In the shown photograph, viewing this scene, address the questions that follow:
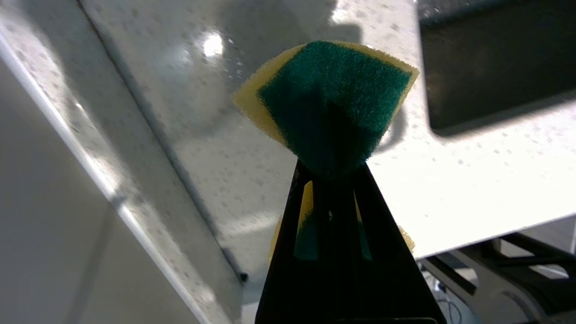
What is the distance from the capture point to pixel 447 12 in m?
0.19

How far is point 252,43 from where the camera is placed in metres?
0.19

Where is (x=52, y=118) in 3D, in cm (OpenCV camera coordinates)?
(-10.3, -1.9, 15.3)

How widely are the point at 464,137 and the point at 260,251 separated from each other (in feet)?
0.54

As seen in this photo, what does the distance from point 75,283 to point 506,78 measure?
252 mm

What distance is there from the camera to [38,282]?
12.4cm

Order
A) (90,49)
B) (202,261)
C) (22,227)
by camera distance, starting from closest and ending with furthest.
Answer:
(22,227) < (90,49) < (202,261)

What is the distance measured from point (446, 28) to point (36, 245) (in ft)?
0.72

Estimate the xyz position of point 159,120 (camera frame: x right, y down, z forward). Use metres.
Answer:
(-0.075, -0.024, 0.205)

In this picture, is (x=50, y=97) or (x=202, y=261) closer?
(x=50, y=97)

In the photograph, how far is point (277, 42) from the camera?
0.19 meters

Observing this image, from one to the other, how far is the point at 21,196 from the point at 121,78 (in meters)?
0.09

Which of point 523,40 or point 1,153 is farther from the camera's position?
point 523,40

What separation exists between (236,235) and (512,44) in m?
0.22

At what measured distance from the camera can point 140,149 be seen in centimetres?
19.1

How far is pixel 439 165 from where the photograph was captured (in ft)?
0.76

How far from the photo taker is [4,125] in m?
0.13

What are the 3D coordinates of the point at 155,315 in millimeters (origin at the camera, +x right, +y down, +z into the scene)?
(-70, 82, 182)

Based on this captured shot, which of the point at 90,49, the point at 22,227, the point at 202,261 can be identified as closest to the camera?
the point at 22,227

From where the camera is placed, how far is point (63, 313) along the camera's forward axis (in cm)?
13.0

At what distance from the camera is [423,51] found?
0.640 ft

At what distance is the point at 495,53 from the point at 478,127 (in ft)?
0.15

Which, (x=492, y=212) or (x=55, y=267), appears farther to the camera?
(x=492, y=212)
